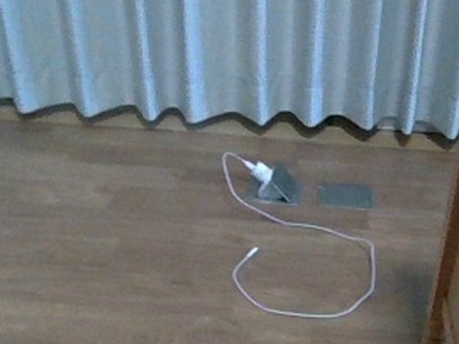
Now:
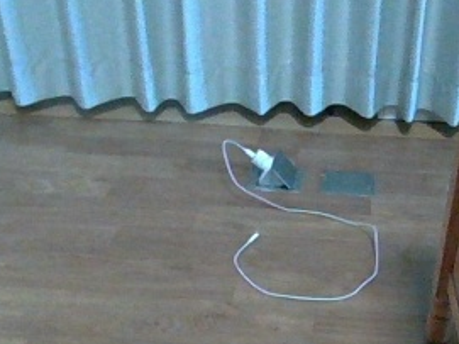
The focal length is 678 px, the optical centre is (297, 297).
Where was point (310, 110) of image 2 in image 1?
[310, 121]
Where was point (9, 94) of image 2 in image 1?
[11, 100]
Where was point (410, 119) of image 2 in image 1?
[409, 131]
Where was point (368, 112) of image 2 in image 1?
[367, 124]
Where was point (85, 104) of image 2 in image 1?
[86, 112]
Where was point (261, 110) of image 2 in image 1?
[261, 121]
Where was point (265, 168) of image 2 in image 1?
[264, 180]
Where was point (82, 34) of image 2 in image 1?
[84, 43]
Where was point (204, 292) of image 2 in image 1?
[203, 307]
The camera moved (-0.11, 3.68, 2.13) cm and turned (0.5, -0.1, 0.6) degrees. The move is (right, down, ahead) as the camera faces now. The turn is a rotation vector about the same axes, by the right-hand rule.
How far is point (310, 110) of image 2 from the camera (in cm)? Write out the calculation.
Match in image 1: (310, 121)
Lens distortion: small
Corrected for the turn = (310, 121) rotated by (-0.5, 0.1, -0.6) degrees = (309, 127)
Parallax in y = 127 − 110 = 17 px
Pixels from centre = 127 − 297 = -170 px
Depth = (focal length × move down − pixels from centre × move ahead) / parallax = (678 × 3.68 − (-170) × 2.13) / 17 = (2495.04 − (-362.1)) / 17 = 2857.14 / 17 = 168.1 cm
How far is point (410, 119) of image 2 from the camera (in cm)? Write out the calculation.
Match in image 1: (409, 131)
Lens distortion: small
Corrected for the turn = (409, 131) rotated by (-0.5, 0.1, -0.6) degrees = (408, 136)
Parallax in y = 136 − 119 = 17 px
Pixels from centre = 136 − 297 = -161 px
Depth = (focal length × move down − pixels from centre × move ahead) / parallax = (678 × 3.68 − (-161) × 2.13) / 17 = (2495.04 − (-342.93)) / 17 = 2837.97 / 17 = 166.9 cm
